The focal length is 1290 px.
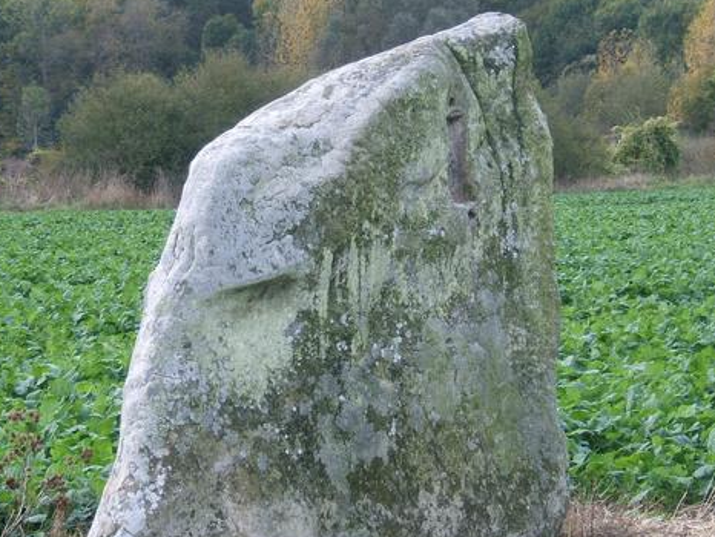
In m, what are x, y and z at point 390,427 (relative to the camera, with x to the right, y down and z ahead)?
(0.15, 0.72, 5.85)

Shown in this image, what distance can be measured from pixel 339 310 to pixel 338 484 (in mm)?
773

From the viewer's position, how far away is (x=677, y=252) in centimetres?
2319

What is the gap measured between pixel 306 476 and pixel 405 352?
779 millimetres

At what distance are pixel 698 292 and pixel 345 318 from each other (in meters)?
13.3

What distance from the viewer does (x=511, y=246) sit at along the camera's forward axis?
254 inches

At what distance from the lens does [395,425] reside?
19.2 ft

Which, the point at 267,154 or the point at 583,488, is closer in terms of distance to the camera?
the point at 267,154

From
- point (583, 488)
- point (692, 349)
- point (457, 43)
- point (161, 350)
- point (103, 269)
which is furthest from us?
point (103, 269)

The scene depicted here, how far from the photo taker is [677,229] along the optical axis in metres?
29.5

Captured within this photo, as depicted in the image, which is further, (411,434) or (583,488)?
(583,488)

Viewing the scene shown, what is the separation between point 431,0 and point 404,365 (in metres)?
75.5

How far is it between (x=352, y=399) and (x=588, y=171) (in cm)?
5261

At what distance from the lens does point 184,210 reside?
5.74 m

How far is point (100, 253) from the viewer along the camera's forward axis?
25.2 meters

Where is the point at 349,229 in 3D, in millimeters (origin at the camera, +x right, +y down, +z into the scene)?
(-38, -176, 5858)

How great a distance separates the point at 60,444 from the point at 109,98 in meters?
43.5

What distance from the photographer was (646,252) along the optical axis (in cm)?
2364

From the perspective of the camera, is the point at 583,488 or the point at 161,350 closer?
the point at 161,350

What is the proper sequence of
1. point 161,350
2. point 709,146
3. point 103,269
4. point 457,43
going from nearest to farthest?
point 161,350
point 457,43
point 103,269
point 709,146

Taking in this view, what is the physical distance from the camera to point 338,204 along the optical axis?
230 inches

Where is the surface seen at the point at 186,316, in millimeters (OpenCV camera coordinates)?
(-729, 206, 5486)

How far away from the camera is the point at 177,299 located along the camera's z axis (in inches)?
217
